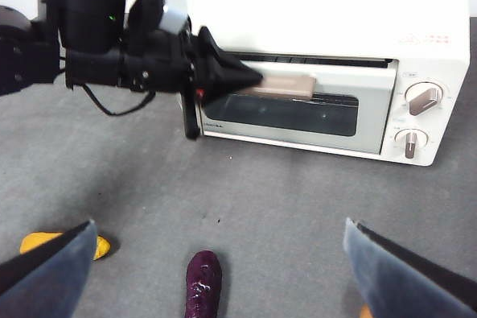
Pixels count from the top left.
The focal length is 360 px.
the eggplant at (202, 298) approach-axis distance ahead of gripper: 22 centimeters
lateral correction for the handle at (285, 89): Right
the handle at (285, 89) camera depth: 40 centimeters
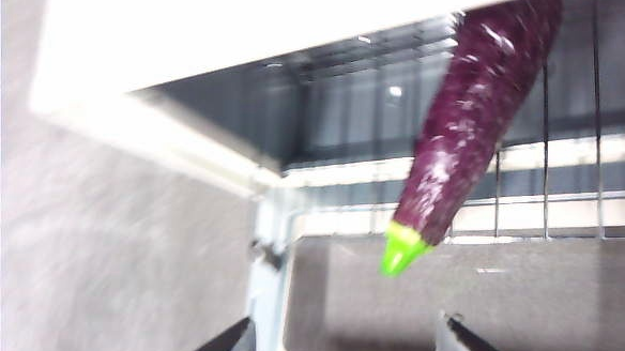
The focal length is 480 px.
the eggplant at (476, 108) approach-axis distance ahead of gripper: 10 centimeters
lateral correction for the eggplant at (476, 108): Right
